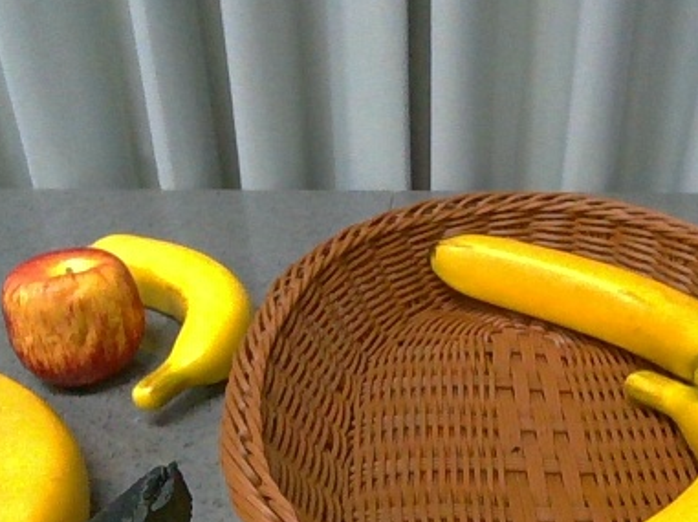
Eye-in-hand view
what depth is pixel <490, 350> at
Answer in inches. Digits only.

15.4

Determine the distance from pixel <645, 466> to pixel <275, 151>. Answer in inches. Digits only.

17.9

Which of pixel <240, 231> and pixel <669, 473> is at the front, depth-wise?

pixel <669, 473>

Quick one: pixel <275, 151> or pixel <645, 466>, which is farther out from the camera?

pixel <275, 151>

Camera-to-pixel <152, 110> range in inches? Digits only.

26.1

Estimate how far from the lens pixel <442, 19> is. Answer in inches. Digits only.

23.5

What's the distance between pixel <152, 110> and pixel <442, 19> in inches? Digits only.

10.3

